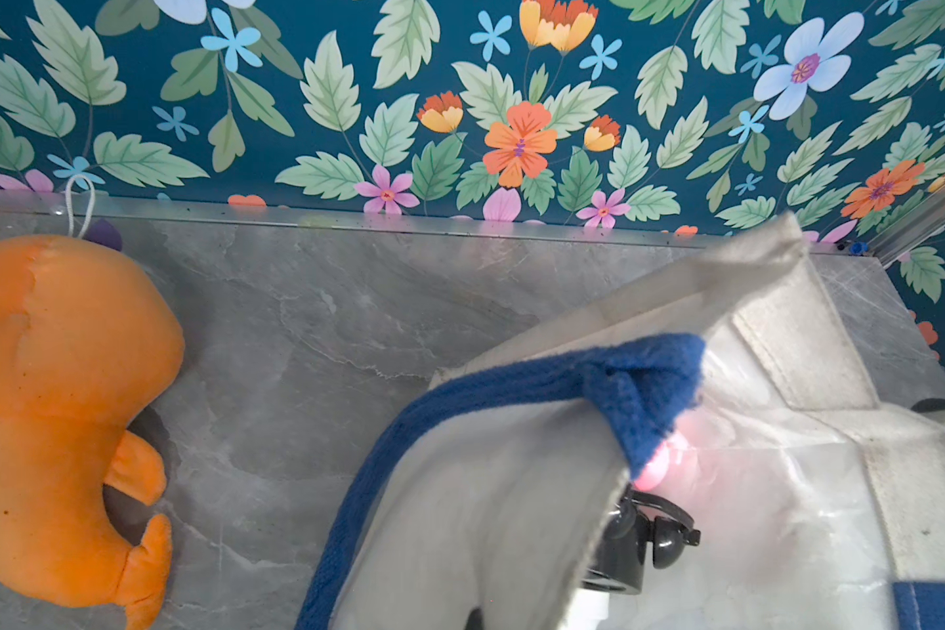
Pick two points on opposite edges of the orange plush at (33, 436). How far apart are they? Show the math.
Real size: about 18.9 cm
Edges: (24, 595), (45, 234)
Size in pixels = sqrt((45 - 24)^2 + (595 - 234)^2) = 362 px
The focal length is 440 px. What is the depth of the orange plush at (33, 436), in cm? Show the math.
Depth = focal length * real size / size in pixels = 440 * 18.9 / 362 = 23.0 cm
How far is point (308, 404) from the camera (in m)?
0.34
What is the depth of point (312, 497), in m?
0.32
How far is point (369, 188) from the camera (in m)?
0.44
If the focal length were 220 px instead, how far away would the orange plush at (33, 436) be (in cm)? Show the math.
Depth = focal length * real size / size in pixels = 220 * 18.9 / 362 = 11.5 cm
